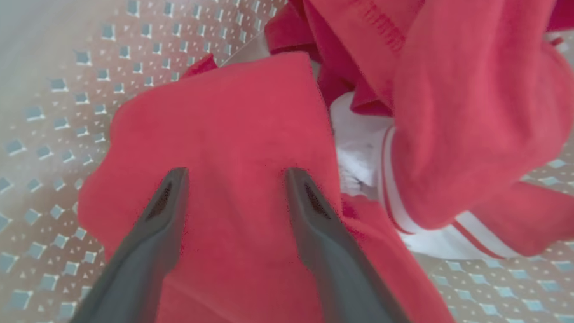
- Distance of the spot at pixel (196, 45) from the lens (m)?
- 0.168 meters
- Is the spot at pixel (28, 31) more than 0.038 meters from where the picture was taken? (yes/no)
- yes
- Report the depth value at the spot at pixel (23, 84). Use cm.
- 9.4 centimeters
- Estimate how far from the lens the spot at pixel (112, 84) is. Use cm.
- 13.7 centimeters
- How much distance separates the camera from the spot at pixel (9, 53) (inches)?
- 3.2 inches
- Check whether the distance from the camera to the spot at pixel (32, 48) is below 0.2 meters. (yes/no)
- yes
